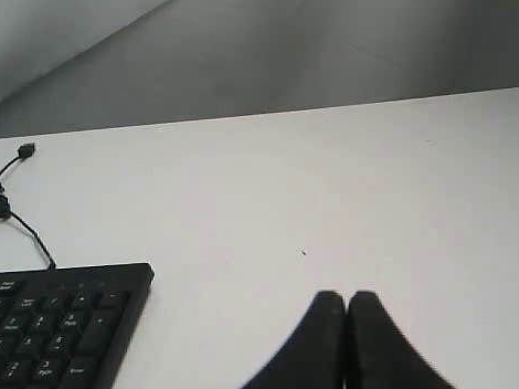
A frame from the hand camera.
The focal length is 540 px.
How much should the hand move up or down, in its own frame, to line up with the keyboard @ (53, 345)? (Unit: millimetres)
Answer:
down: 126 millimetres
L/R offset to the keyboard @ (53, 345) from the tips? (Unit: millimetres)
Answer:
left: 176 millimetres
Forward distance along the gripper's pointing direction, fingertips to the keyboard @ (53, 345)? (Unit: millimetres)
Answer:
190 millimetres
